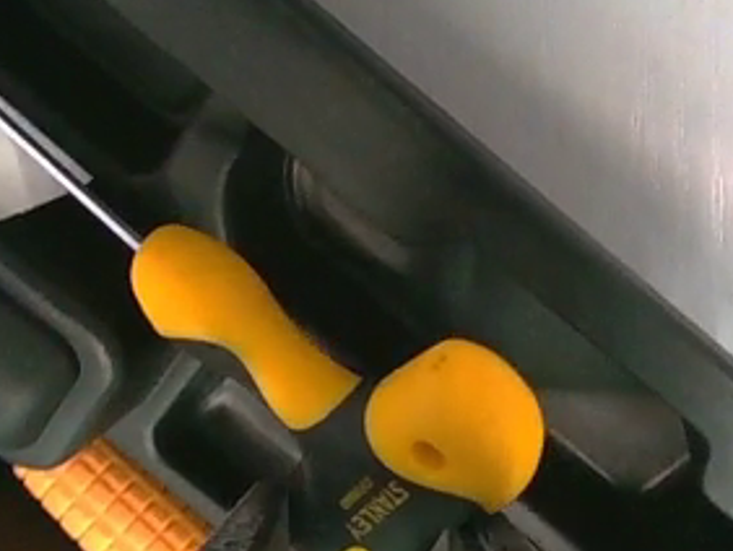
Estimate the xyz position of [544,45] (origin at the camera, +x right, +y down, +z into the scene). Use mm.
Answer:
(25, -32, 148)

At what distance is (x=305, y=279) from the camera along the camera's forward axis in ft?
0.478

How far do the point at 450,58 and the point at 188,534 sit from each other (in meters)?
0.092

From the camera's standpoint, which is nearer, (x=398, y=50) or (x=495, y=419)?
(x=495, y=419)

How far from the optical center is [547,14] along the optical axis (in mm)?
146

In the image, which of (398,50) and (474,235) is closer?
(474,235)

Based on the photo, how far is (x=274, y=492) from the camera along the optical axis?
0.136m

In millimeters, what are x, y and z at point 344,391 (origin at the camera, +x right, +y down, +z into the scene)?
(-3, 15, 126)

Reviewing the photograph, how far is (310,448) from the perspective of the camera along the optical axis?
0.420ft

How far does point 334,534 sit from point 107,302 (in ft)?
0.142

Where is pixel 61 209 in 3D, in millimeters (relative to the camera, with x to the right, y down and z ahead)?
(-41, -9, 138)

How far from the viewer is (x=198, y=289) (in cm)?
12.7

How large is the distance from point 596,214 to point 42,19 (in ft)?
0.276

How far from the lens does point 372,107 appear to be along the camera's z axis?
11.8 cm

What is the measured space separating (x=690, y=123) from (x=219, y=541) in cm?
8.7

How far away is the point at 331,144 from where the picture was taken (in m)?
0.121

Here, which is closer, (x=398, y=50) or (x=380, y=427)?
(x=380, y=427)

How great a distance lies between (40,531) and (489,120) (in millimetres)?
110

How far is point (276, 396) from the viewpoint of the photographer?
0.127 m

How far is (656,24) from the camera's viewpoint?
0.142m

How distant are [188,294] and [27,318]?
2.4 cm
